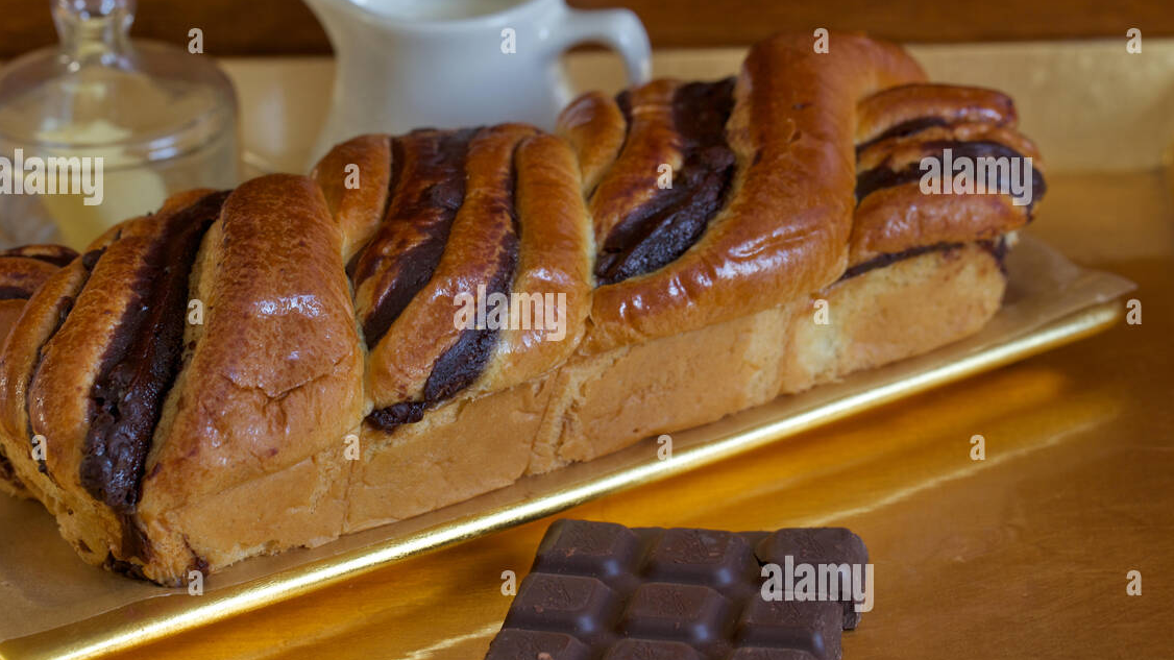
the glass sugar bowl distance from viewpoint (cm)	69.0
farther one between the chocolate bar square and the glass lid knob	glass lid knob
